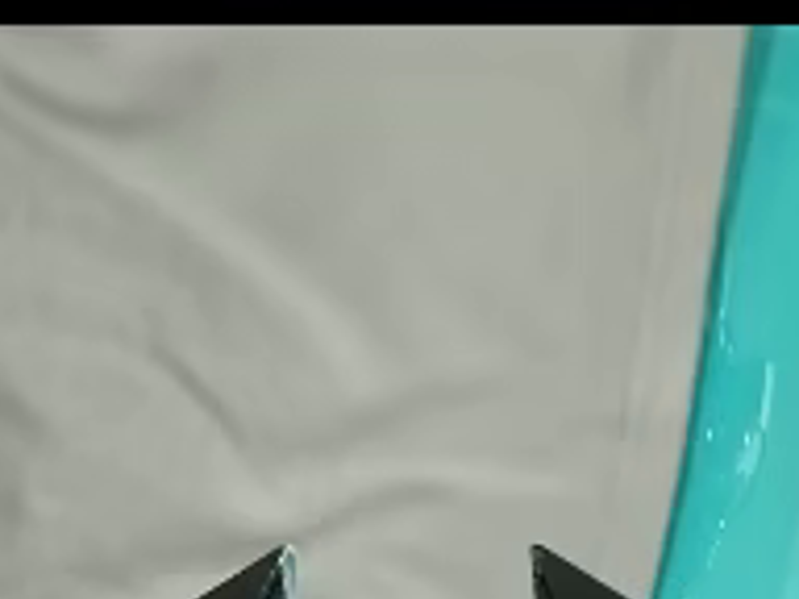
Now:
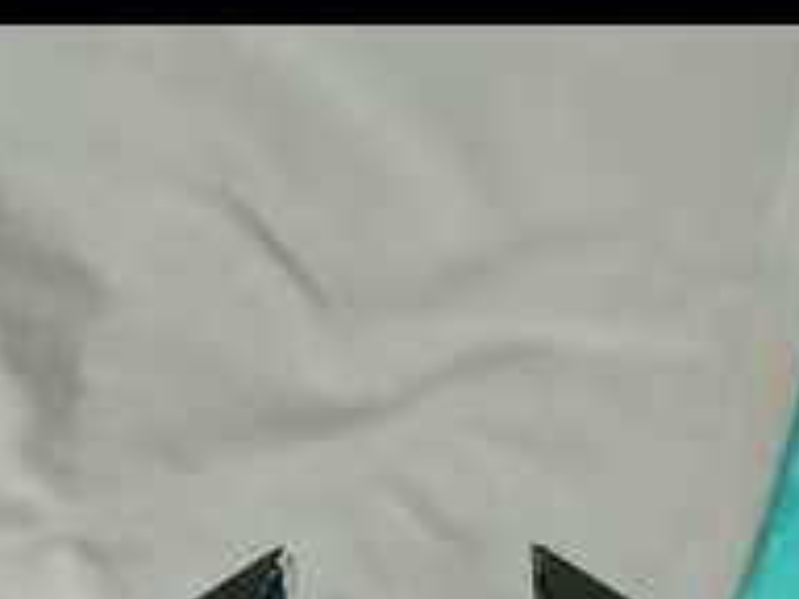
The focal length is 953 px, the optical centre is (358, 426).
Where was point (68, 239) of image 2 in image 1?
[7, 381]
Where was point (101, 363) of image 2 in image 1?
[41, 495]
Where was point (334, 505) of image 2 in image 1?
out of view
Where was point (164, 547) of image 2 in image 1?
out of view
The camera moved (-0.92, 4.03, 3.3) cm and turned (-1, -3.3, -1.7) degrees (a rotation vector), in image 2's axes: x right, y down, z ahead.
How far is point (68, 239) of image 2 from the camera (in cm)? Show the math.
In image 1: (7, 381)
Lens distortion: small
With the camera's turn undone = (7, 381) rotated by (1, 3.3, 1.7) degrees = (69, 356)
Disparity in y = 356 - 239 = 117 px
Pixels from centre = 356 - 426 = -70 px
Depth = (focal length × move down - pixels from centre × move ahead) / disparity = (953 × 4.03 - (-70) × 3.3) / 117 = (3840.59 - (-231)) / 117 = 4071.59 / 117 = 34.8 cm
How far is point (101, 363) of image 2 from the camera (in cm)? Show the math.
In image 1: (41, 495)
Lens distortion: small
With the camera's turn undone = (41, 495) rotated by (1, 3.3, 1.7) degrees = (100, 469)
Disparity in y = 469 - 363 = 106 px
Pixels from centre = 469 - 426 = 43 px
Depth = (focal length × move down - pixels from centre × move ahead) / disparity = (953 × 4.03 - 43 × 3.3) / 106 = (3840.59 - 141.9) / 106 = 3698.69 / 106 = 34.9 cm
